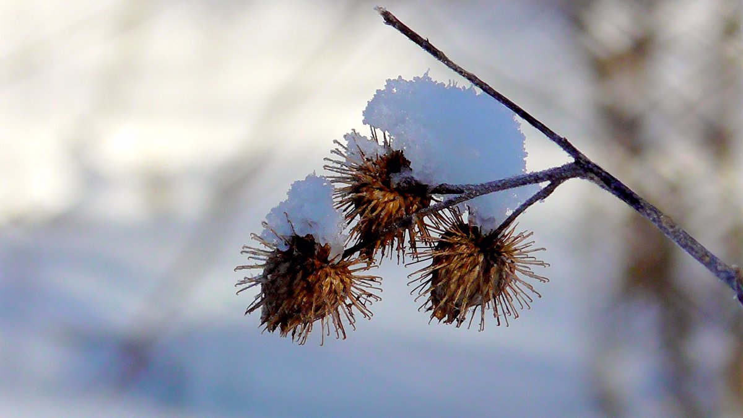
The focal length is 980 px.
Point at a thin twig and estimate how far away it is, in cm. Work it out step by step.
Position in the image: (476, 192)
Edges: (345, 250), (574, 163)
Apparent size = √((574 - 345)² + (250 - 163)²) = 245 px
Real size ≈ 3.8 cm
Distance from the camera = focal length × real size / apparent size = 980 × 3.8 / 245 = 15.2 cm
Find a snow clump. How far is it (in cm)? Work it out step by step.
Position in the image: (454, 139)
Edges: (384, 87), (527, 195)
Apparent size = √((527 - 384)² + (195 - 87)²) = 179 px
Real size ≈ 3.2 cm
Distance from the camera = focal length × real size / apparent size = 980 × 3.2 / 179 = 17.5 cm
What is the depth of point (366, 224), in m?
0.173
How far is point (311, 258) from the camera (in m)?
0.172
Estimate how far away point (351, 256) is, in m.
0.176
